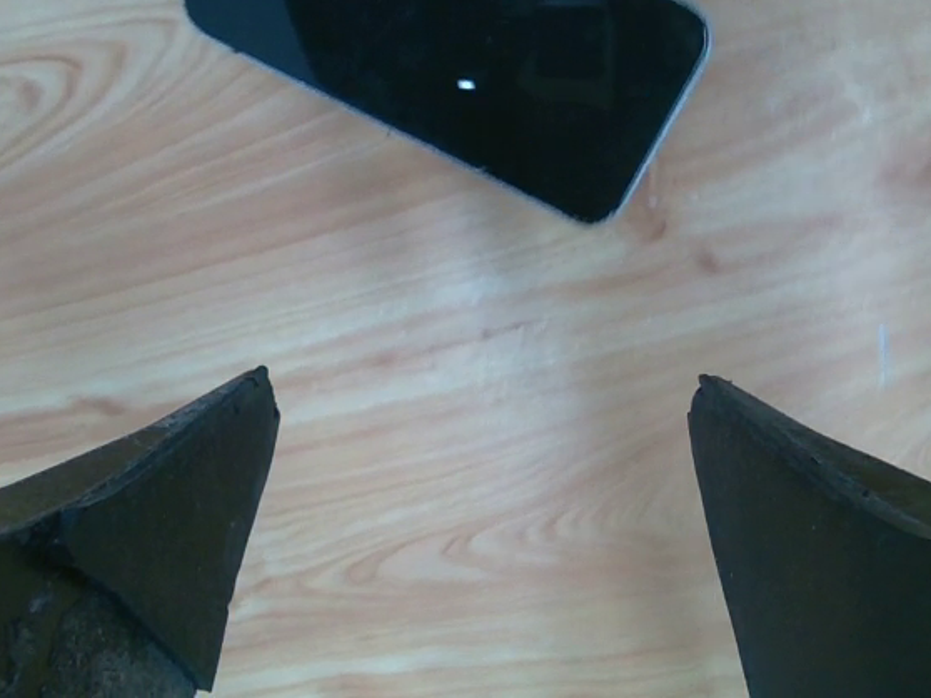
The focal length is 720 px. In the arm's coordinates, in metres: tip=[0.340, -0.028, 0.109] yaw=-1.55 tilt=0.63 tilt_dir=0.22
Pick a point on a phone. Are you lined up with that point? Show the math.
Phone: pixel (419, 4)
Where the gripper would land if lowered vertically: (522, 280)
Error right in the image ~ -0.031 m
Error up in the image ~ 0.084 m
Image right, in the arm's axes = (cos(yaw), sin(yaw)) = (cos(-1.55), sin(-1.55)) = (0.021, -1.000)
Image up, in the arm's axes = (-sin(yaw), cos(yaw)) = (1.000, 0.021)
Move = error right * image right + error up * image up = -0.031 * (0.021, -1.000) + 0.084 * (1.000, 0.021) = (0.083, 0.033) m
New position = tip + move = (0.340, -0.028) + (0.083, 0.033) = (0.423, 0.005) m
Distance to move = sqrt(0.083**2 + 0.033**2) = 0.089 m
Lined up (within 0.02 m)? 0.089 >= 0.02, so no
